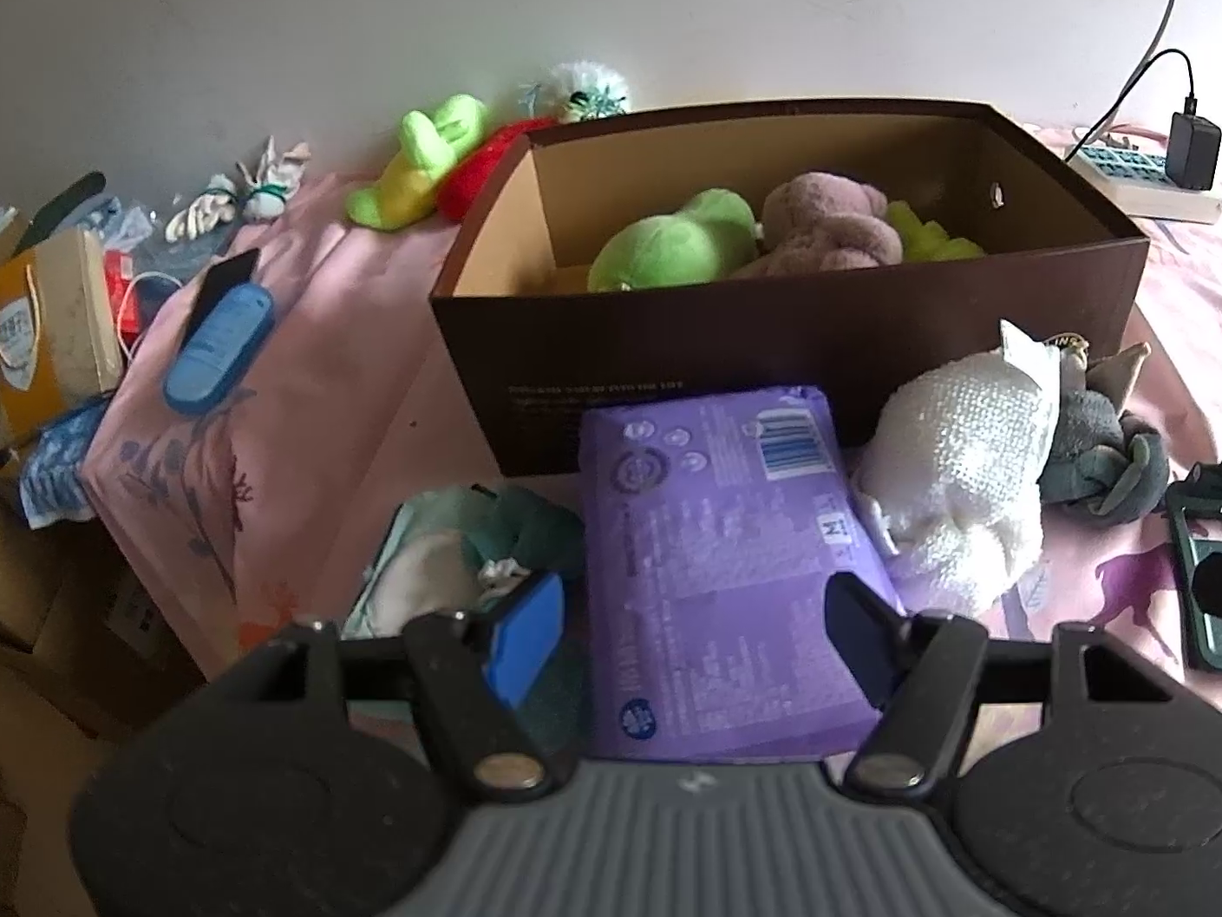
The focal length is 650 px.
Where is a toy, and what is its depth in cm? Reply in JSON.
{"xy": [433, 140], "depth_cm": 51.7}
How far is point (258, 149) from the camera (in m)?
0.64
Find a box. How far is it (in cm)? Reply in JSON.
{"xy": [534, 352], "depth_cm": 24.9}
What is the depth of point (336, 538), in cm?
30.0
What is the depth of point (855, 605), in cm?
12.3
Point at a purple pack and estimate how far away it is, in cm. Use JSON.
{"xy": [722, 524], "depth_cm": 20.5}
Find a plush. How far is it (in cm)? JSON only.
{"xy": [823, 223], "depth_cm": 31.5}
